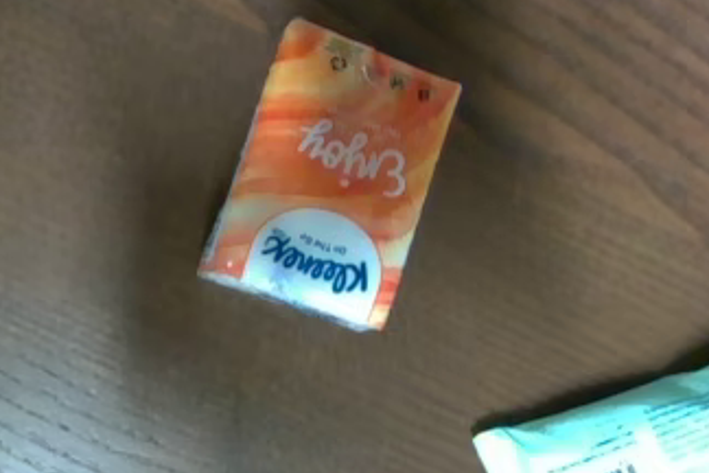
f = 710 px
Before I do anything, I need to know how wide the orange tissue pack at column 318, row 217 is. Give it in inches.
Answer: about 2.0 in
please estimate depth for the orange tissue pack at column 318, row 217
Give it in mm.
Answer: about 191 mm
